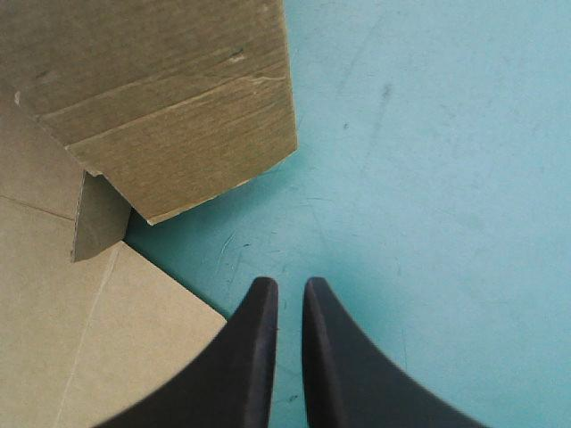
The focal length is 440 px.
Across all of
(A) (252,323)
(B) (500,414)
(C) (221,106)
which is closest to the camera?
(A) (252,323)

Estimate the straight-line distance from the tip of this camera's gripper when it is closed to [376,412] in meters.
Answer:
0.06

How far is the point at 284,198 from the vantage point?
303 millimetres

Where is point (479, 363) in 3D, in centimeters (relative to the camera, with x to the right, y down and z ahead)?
(11.9, 10.4, 27.2)

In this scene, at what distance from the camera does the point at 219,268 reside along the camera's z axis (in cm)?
29.9

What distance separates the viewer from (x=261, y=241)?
30.0cm

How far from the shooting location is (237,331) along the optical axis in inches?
3.49

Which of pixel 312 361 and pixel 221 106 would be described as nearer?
pixel 312 361

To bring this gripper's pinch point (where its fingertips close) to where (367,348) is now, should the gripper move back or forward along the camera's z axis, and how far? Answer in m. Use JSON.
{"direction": "back", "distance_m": 0.038}

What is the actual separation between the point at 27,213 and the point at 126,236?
0.241 ft

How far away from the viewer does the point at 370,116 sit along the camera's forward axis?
0.31m

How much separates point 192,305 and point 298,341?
2.94 inches

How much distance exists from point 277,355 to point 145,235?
0.12 meters

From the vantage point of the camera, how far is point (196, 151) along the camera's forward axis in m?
0.20

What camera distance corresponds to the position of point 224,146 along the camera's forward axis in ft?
0.69

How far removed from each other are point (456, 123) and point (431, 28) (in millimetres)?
71

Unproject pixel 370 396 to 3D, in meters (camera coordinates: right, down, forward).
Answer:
(0.013, 0.031, 0.068)

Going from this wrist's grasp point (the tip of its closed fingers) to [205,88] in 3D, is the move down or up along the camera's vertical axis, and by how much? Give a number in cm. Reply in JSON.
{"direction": "up", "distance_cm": 7.3}

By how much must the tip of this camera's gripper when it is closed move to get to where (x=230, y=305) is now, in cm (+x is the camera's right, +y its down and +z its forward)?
(-3.7, 4.3, 17.2)

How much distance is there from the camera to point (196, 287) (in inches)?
11.77

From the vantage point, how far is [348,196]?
0.30 metres

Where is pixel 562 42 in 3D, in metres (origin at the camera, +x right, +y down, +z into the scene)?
(0.187, -0.102, 0.299)

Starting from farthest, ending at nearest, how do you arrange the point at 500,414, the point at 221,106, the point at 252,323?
1. the point at 500,414
2. the point at 221,106
3. the point at 252,323

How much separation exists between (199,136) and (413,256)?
0.17 m

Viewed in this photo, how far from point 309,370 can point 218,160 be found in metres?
0.13

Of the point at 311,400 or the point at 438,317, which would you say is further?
the point at 438,317

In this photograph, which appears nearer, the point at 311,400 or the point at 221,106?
the point at 311,400
